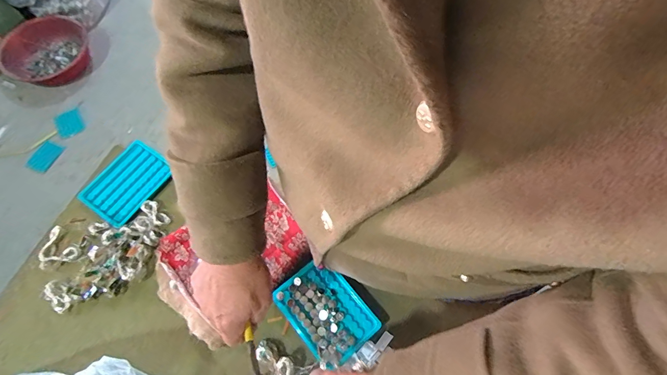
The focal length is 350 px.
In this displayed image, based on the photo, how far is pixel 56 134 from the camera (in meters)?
1.42

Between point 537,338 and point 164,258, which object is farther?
point 164,258

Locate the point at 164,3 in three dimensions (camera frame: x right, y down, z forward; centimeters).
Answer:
(-12.1, -13.2, 25.3)

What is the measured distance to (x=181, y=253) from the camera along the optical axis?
0.52 m

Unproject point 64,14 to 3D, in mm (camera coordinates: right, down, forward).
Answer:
(-1180, -762, 1545)

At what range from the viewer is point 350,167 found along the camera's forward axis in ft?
0.71

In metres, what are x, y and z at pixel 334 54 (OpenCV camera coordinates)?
(0.000, -0.063, 0.167)

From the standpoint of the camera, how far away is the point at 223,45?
268 millimetres

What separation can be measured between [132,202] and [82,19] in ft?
5.14

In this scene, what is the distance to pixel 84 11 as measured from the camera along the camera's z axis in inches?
63.67

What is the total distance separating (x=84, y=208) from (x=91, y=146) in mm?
1041

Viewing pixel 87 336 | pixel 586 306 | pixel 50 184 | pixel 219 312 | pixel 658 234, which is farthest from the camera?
pixel 50 184

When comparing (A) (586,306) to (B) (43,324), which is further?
(B) (43,324)

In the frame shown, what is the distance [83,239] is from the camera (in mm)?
526

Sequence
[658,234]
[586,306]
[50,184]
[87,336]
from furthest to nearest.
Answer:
[50,184], [87,336], [586,306], [658,234]

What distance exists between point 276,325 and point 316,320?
0.06m

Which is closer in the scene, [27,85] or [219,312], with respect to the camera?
[219,312]

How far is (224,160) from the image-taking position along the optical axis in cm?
29.5

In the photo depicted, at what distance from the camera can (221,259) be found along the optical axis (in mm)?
322

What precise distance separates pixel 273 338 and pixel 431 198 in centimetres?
38.2

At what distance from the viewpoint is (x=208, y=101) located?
0.28 m

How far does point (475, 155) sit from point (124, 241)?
20.75 inches

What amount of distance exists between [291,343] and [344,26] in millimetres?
439
